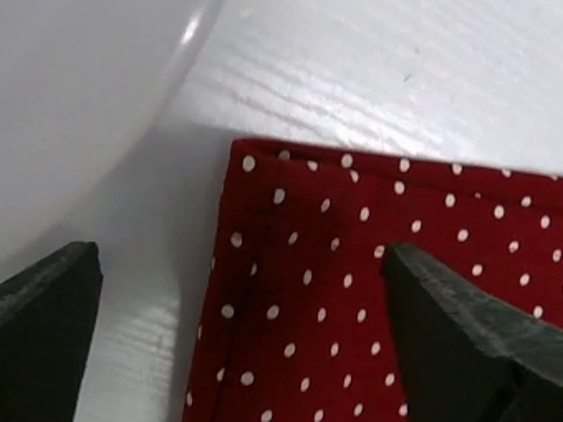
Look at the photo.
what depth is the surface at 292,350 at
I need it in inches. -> 6.4 inches.
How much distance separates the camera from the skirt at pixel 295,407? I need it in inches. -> 6.6 inches.
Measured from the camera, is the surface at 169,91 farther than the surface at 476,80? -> No.
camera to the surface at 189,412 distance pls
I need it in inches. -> 6.3 inches.
